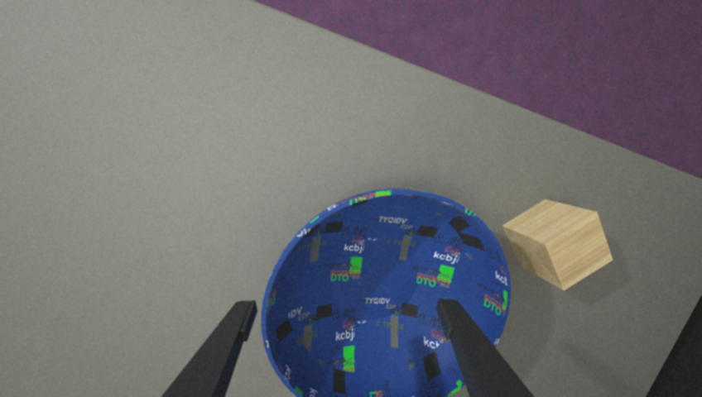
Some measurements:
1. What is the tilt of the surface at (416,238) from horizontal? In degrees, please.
26°.
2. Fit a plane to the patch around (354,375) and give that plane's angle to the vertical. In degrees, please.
39°.
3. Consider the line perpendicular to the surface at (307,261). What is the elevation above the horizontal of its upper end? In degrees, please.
56°.
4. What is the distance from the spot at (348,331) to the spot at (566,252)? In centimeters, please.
18.6cm.
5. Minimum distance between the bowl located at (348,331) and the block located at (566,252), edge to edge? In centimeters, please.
3.9cm.
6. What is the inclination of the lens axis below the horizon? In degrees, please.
75°.
